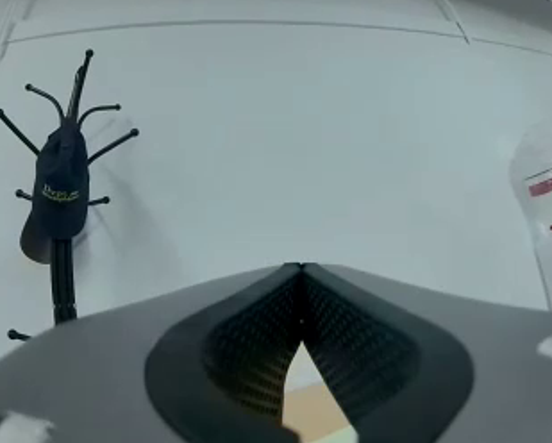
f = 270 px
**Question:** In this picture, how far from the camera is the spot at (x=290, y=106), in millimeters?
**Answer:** 920 millimeters

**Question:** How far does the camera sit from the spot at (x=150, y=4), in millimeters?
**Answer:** 886 millimeters

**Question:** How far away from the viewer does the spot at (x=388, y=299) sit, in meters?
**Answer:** 0.088 meters

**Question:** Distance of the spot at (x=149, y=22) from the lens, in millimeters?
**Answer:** 871 millimeters

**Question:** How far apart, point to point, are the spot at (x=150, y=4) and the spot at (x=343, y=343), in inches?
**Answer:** 54.6 inches

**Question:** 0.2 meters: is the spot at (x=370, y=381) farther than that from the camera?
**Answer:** No

